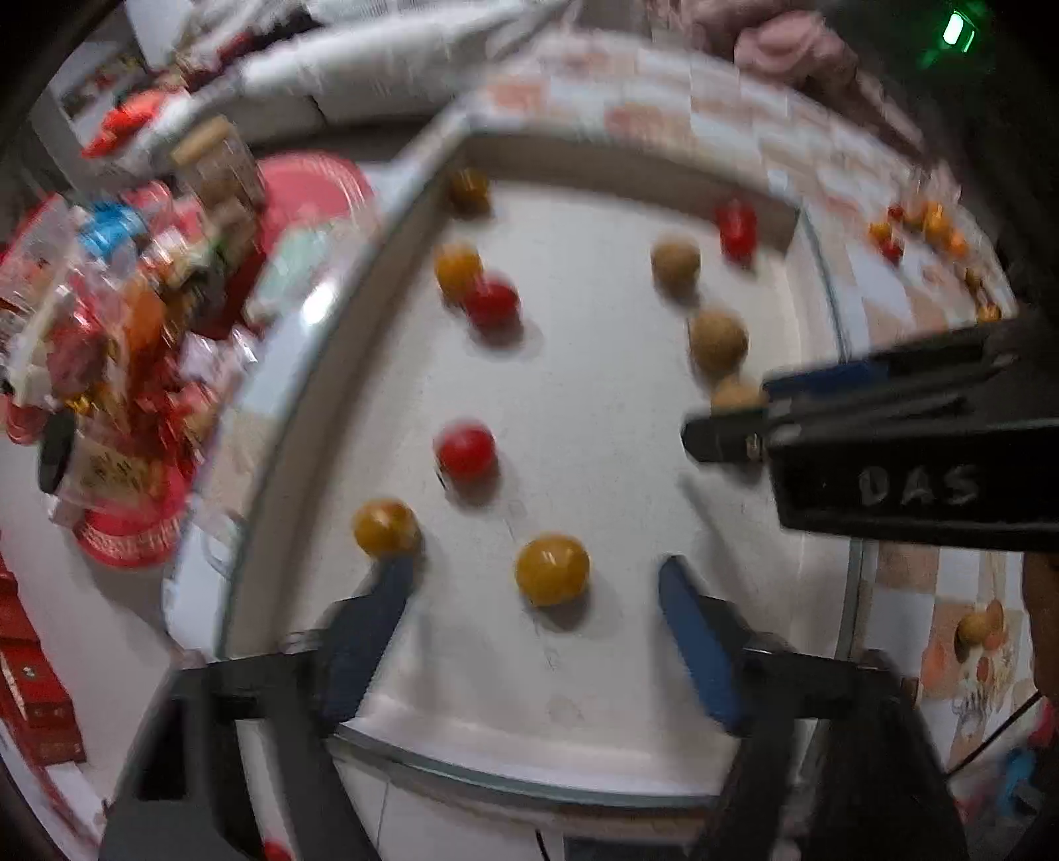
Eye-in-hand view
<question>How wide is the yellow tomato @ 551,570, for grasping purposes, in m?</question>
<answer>around 0.024 meters</answer>
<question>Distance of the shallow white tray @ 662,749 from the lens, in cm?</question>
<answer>around 11.6 centimeters</answer>
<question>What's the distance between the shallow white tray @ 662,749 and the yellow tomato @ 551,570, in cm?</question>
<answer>around 8.5 centimeters</answer>
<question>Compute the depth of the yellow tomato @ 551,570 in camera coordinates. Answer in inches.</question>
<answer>around 4.7 inches</answer>
